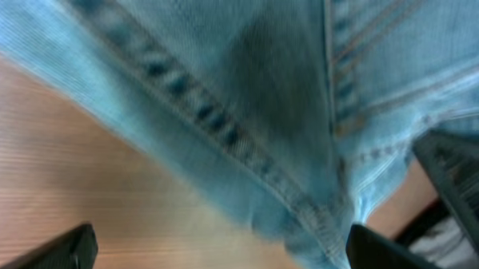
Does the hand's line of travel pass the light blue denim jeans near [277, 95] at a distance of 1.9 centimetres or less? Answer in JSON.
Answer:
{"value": false}
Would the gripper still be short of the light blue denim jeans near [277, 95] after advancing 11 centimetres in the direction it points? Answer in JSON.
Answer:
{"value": false}
